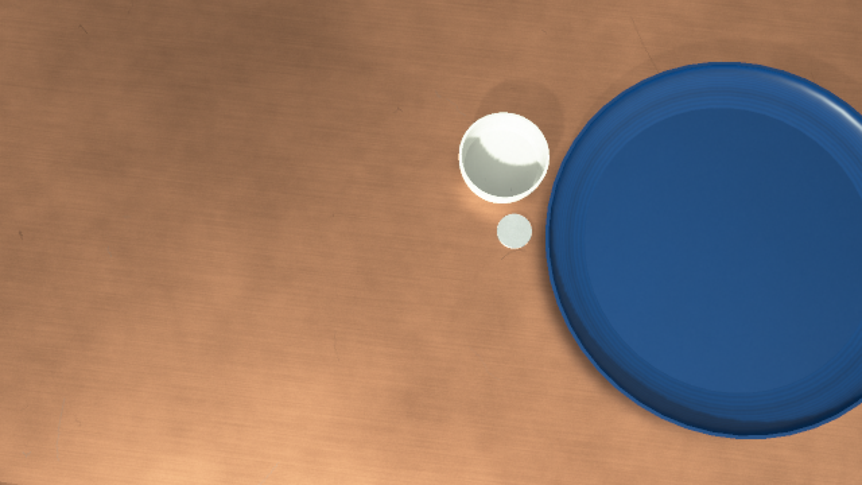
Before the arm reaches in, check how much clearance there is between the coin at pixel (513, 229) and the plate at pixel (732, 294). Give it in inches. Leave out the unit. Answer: 0.4
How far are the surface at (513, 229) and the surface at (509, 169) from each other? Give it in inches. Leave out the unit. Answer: 1.3
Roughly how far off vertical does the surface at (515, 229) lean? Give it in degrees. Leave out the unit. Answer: 90
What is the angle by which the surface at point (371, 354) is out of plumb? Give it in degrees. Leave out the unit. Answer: 90
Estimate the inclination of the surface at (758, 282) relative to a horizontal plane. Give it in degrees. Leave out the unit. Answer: 0
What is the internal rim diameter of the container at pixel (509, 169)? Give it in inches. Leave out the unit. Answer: 1.8
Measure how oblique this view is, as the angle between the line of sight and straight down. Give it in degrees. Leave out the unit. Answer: 10
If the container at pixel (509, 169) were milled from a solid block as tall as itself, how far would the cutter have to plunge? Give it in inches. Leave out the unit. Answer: 0.7
